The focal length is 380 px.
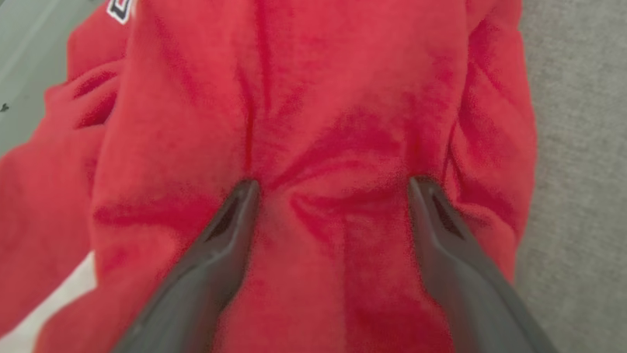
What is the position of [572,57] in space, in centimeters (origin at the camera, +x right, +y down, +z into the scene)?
(7.6, -3.5, 10.6)

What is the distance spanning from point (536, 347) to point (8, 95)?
758mm

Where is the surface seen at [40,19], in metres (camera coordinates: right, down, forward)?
(-0.456, -0.262, 0.615)

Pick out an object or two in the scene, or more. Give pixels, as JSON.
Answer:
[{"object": "crumpled red garment", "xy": [329, 52]}]

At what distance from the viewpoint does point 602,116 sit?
0.10 meters

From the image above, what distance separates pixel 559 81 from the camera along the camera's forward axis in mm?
105

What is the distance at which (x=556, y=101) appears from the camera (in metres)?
0.10

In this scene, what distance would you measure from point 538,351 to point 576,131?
69mm

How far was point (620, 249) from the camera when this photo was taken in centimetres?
9.3

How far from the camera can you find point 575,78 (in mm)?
104

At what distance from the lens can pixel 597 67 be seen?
10.4 cm

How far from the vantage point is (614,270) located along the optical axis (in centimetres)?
9.2

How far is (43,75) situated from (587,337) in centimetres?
72.8

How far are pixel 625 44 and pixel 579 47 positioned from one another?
0.52 inches

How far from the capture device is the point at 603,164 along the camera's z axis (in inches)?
3.85
